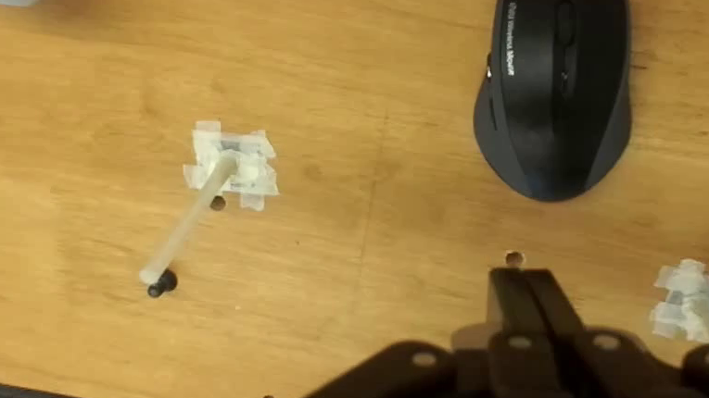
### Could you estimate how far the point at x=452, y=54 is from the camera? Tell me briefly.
Estimated at 31.6cm.

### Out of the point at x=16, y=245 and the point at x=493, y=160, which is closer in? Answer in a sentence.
The point at x=493, y=160 is closer to the camera.

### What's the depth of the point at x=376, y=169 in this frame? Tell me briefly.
Approximately 34.4cm.

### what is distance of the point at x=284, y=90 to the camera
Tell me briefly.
Around 33.3cm.

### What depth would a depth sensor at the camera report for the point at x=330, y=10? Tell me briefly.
Approximately 31.6cm.

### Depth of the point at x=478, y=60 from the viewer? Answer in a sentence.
The point at x=478, y=60 sits about 31.6cm away.

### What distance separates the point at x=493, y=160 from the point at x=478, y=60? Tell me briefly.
Around 4.7cm.

